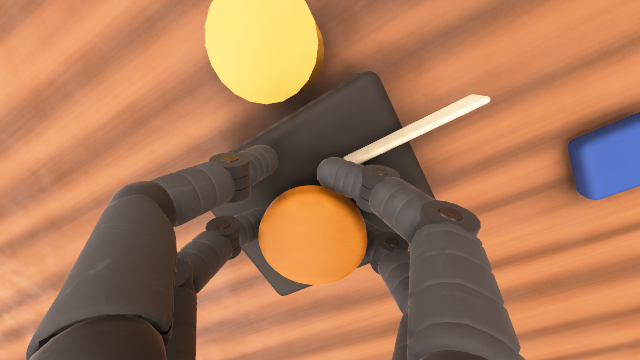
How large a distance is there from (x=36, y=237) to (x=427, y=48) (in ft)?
1.336

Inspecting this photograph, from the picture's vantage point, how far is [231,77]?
0.455ft

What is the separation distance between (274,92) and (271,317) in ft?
0.815

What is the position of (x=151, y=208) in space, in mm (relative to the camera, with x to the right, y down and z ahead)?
(-45, 8, 68)

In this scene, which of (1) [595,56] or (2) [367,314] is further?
(2) [367,314]

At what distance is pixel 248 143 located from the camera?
146 mm

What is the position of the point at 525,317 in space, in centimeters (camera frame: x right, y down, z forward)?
(20.7, 13.8, 25.3)

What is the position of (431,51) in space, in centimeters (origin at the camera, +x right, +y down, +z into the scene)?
(7.5, -8.7, 17.0)

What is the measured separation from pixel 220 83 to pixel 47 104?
0.489 ft

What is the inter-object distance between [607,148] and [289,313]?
0.988 ft

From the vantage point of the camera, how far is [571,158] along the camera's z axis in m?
0.184

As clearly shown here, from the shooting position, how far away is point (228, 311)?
0.283m

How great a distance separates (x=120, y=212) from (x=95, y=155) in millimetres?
216

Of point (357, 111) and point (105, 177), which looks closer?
point (357, 111)

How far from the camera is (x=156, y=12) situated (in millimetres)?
174

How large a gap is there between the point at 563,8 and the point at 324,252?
20.8 centimetres

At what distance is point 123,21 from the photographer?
17.7 cm

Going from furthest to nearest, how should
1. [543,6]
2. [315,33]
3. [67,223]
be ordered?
[67,223]
[543,6]
[315,33]

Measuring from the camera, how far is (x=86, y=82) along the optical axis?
19.6 centimetres

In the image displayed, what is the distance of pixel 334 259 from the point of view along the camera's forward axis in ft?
0.405

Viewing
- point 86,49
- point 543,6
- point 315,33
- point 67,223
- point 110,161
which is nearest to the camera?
point 315,33

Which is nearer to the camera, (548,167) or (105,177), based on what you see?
(548,167)

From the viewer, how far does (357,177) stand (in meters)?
0.106
